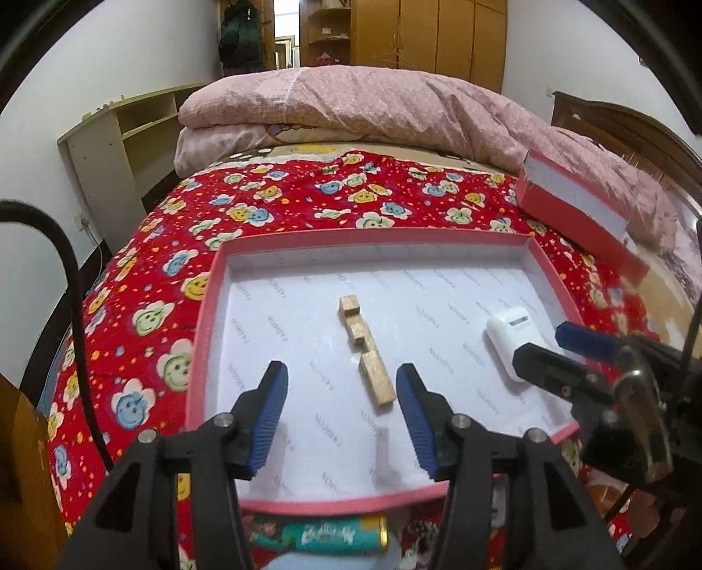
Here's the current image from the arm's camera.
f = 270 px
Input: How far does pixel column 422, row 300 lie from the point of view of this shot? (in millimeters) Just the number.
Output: 198
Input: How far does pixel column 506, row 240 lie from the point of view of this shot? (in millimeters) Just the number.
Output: 210
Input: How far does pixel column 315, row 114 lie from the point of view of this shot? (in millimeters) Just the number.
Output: 506
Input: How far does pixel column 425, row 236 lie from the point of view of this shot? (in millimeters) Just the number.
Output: 205
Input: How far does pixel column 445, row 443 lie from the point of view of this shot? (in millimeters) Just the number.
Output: 70
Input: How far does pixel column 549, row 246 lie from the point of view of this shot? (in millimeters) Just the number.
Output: 259
